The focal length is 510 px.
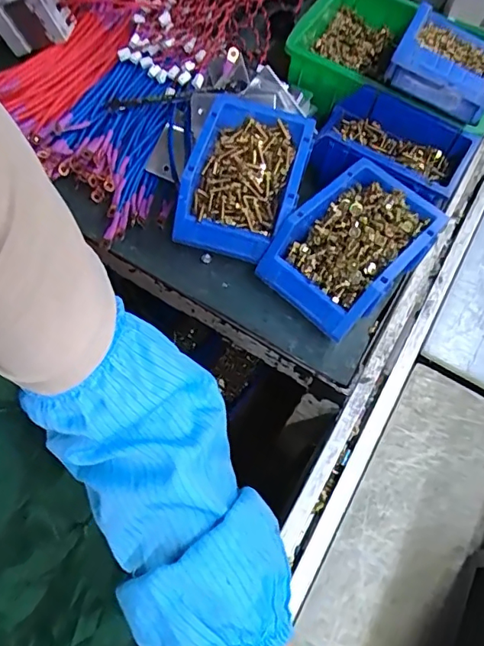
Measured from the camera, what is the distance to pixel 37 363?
0.27m

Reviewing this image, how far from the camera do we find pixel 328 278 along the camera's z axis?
1.516ft

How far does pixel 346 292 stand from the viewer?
0.46 m

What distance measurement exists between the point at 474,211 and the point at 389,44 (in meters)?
0.24

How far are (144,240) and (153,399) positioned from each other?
248 millimetres

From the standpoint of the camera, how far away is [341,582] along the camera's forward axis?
411 mm

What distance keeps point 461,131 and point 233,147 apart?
241mm

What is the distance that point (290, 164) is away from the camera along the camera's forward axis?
0.49m

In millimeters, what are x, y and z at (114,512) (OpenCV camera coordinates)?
(-80, 119, 318)

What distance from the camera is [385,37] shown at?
0.64 metres

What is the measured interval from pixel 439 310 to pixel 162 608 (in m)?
0.40

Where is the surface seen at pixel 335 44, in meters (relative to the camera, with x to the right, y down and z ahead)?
(0.119, -0.353, 0.644)

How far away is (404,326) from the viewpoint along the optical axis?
0.53 m

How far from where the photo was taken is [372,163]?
0.50 meters

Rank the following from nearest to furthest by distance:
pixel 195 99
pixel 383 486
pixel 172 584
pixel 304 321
1. pixel 172 584
2. pixel 383 486
3. pixel 304 321
4. pixel 195 99

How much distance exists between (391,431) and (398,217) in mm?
200

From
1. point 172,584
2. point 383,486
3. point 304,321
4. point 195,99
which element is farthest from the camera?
point 195,99

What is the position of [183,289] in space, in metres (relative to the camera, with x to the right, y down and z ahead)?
(-0.057, -0.033, 0.492)

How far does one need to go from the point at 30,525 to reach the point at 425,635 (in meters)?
0.35

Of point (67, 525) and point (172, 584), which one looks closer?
point (172, 584)

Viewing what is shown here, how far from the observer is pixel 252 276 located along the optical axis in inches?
20.05

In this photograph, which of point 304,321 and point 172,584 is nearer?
point 172,584
